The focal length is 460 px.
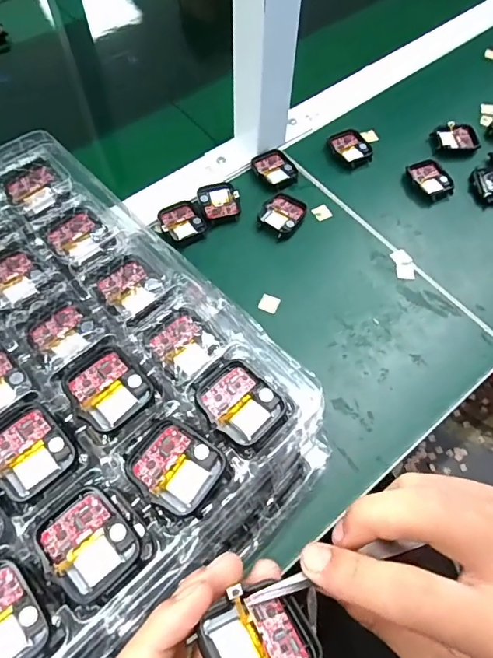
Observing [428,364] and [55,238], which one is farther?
[428,364]

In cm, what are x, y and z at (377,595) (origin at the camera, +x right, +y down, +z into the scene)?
(4.8, 9.8, 16.9)

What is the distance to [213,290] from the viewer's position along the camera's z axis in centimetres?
28.8

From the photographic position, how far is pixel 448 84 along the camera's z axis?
0.539 m

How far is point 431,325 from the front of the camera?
0.397 m

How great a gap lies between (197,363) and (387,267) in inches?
9.10

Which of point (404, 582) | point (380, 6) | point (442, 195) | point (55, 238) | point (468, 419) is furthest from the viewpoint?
point (468, 419)

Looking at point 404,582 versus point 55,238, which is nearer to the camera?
point 404,582

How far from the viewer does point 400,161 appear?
1.554 ft

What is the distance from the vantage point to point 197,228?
0.429 meters

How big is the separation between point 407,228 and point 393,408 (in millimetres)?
188

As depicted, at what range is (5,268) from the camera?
0.977 feet

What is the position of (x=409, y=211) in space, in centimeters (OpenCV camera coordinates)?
(16.1, -11.6, 45.5)

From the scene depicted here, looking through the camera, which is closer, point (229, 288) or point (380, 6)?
point (229, 288)

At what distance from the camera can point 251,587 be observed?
19.0 centimetres

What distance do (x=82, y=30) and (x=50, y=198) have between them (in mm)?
530

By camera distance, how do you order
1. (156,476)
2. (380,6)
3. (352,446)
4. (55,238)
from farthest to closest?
(380,6), (352,446), (55,238), (156,476)

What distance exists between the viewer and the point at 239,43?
0.396 metres

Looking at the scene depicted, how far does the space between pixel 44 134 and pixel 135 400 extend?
21.5 centimetres

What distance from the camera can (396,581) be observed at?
0.554 feet

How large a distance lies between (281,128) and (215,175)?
0.082 meters

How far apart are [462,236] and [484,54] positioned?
0.932 ft

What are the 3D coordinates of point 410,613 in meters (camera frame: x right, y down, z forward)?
(0.058, 0.101, 0.163)
